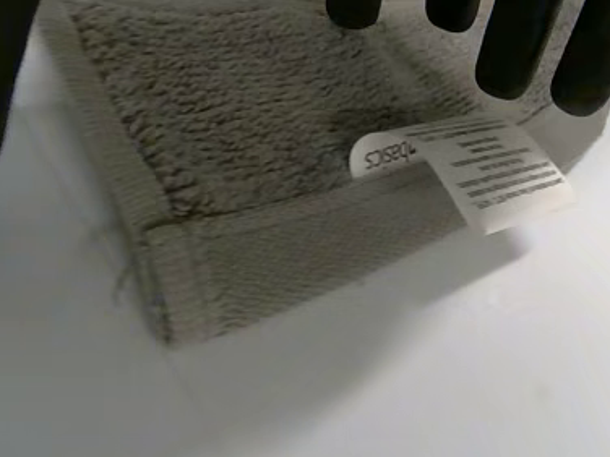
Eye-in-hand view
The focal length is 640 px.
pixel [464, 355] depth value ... 21.4cm
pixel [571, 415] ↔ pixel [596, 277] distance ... 7.1cm
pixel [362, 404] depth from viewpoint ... 18.8cm
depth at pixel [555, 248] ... 26.5cm
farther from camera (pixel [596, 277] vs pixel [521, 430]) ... Pixel [596, 277]
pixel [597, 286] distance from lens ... 26.7cm
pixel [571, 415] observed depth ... 22.4cm
